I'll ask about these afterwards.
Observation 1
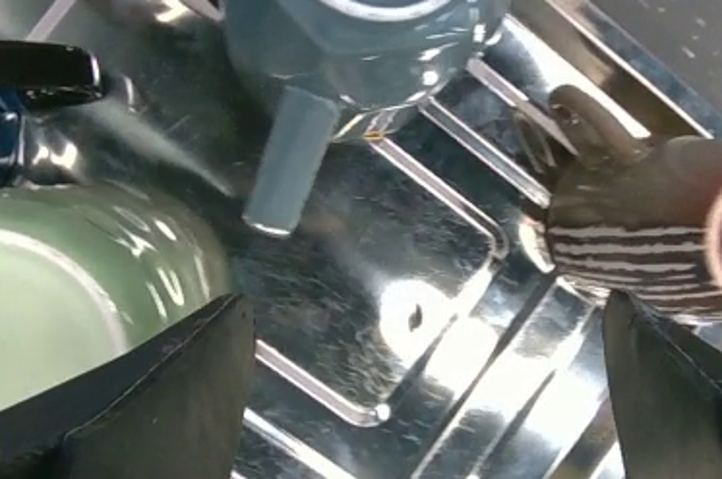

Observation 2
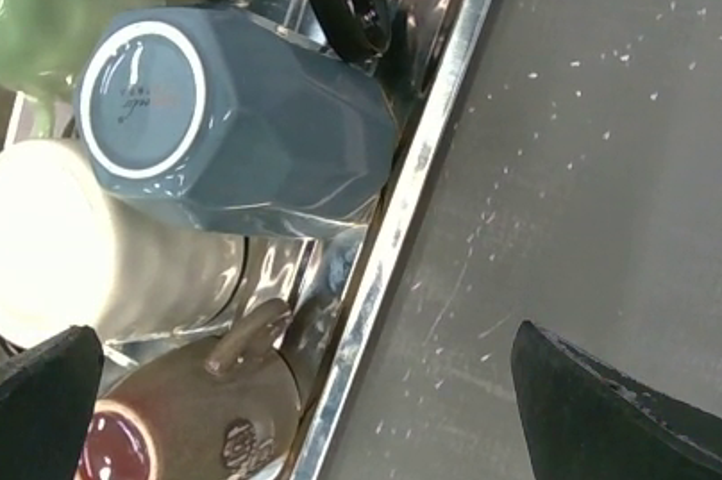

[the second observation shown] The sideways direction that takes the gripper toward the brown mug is left.
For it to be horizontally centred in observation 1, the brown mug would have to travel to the left.
